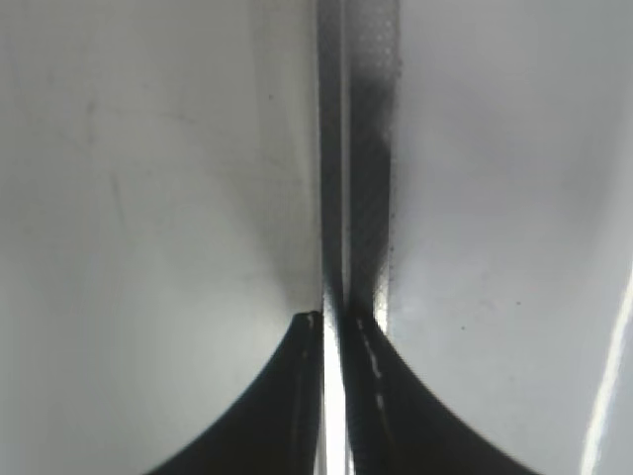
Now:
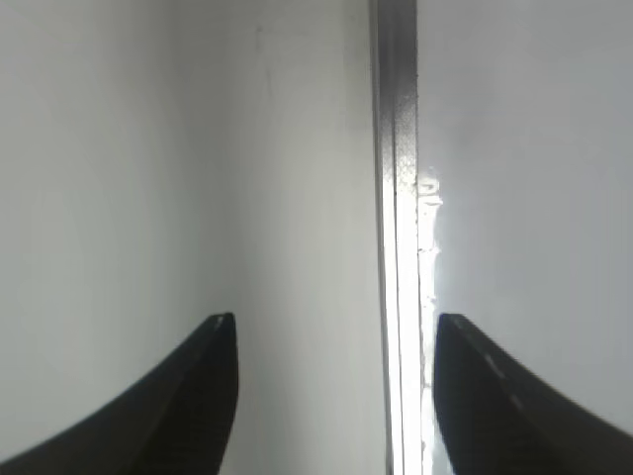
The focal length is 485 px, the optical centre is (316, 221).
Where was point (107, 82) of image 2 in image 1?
out of view
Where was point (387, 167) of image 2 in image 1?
[336, 349]
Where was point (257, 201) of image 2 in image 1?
[98, 396]
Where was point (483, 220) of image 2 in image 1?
[499, 429]
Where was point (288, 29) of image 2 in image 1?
[134, 98]
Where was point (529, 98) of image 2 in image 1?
[601, 245]
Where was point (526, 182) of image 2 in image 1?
[578, 375]
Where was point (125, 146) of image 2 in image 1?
out of view
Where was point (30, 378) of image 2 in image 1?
out of view
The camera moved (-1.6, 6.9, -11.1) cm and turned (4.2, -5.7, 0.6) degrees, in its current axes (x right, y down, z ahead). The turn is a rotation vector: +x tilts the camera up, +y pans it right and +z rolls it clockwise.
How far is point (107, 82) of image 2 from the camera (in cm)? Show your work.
Same point in image 1: out of view, so can't triangulate
Depth ≈ 23.5 cm
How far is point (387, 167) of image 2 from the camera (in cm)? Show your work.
Same point in image 1: (336, 349)
Lens distortion: small
With the camera's turn undone = (336, 349) rotated by (-4.2, 5.7, -0.6) degrees = (387, 389)
Parallax in y = 389 - 167 = 222 px
Pixels from centre = 389 - 221 = 168 px
Depth = (focal length · move down - pixels from centre · move ahead) / parallax = (485 · 6.9 - 168 · (-11.1)) / 222 = (3346.5 - (-1864.8)) / 222 = 5211.3 / 222 = 23.5 cm
